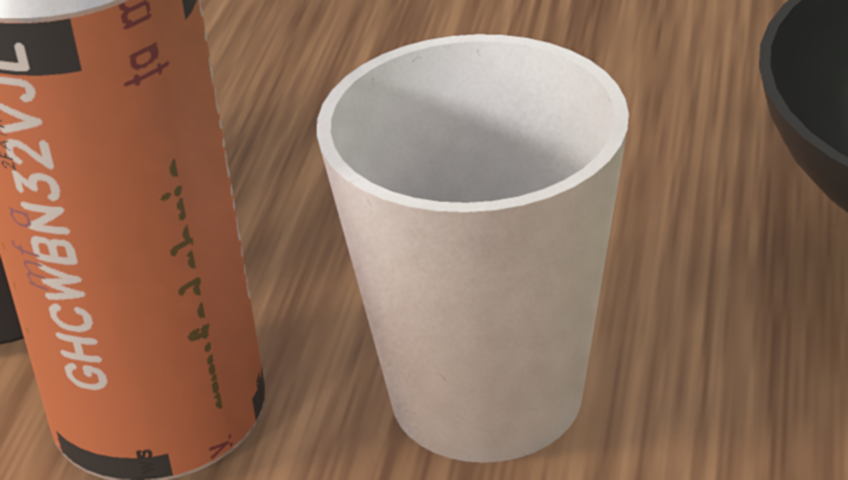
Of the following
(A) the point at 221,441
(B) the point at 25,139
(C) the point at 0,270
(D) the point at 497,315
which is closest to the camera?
(B) the point at 25,139

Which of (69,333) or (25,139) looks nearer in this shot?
(25,139)

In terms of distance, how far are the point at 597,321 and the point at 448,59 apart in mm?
86

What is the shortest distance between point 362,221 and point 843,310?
0.145 metres

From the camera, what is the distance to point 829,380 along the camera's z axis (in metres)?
0.406

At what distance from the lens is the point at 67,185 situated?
0.334 meters

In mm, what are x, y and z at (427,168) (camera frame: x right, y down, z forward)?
(1, -17, 397)

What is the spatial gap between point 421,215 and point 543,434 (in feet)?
0.263

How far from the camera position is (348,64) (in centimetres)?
53.3

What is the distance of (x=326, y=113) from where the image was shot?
1.192 feet

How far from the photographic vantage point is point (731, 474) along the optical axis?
0.384 meters

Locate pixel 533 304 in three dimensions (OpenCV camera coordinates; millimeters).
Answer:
(24, 14, 356)

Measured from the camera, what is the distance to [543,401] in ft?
1.252

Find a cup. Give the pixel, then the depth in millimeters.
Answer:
(478, 271), 345 millimeters

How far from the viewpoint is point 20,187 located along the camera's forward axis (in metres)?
0.338

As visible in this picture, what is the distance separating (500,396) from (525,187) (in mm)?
55

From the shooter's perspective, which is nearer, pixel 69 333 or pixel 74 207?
pixel 74 207

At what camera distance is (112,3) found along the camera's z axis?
1.027 ft
